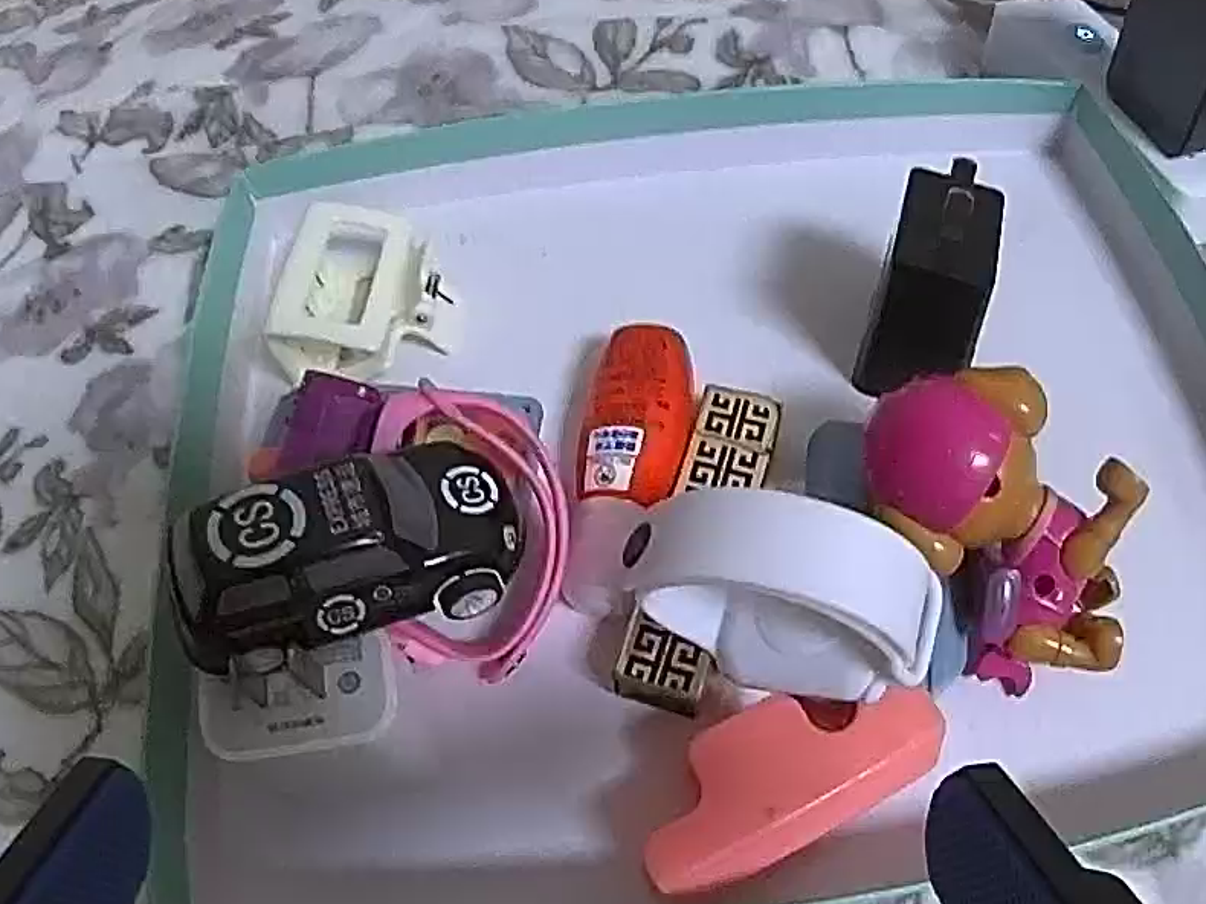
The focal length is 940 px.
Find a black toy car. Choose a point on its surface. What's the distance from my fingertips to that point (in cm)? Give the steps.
Where the fingertips would meet: at (538, 749), depth: about 12.9 cm
Black toy car: at (339, 548), depth: about 17.1 cm
Forward = object depth - fingertip depth = 17.1 - 12.9 = 4.2 cm
Right of the fingertips: about -3.6 cm
Down from the fingertips: about -2.6 cm
Total distance = sqrt(forward^2 + right^2 + down^2) = sqrt(4.2^2 + (-3.6)^2 + (-2.6)^2) = 6.1 cm
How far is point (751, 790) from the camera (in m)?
0.180
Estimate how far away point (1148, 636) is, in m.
0.201
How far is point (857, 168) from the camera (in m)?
0.291
